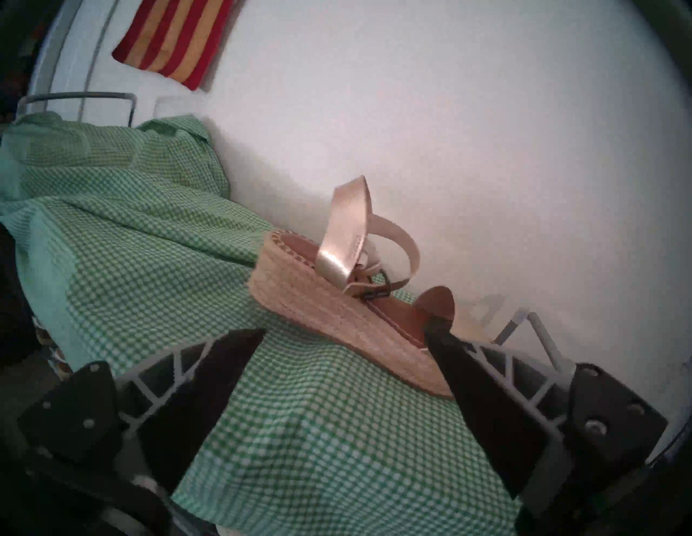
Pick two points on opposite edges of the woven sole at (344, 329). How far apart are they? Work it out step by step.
Physical span ≈ 16.8 cm
Opposite edges: (258, 259), (415, 387)
Apparent span = √((415 - 258)² + (387 - 259)²) = 203 px
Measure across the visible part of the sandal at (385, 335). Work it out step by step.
Physical span ≈ 16.8 cm
Opposite edges: (311, 241), (431, 393)
Apparent span = √((431 - 311)² + (393 - 241)²) = 194 px
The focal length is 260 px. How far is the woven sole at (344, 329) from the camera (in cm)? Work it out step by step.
Distance from the camera = focal length · physical span / apparent span = 260 · 16.8 / 203 = 21.5 cm
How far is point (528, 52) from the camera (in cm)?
28.5
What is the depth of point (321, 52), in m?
0.380
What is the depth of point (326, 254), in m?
0.187
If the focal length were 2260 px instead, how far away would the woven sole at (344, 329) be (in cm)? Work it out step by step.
Distance from the camera = focal length · physical span / apparent span = 2260 · 16.8 / 203 = 187.0 cm
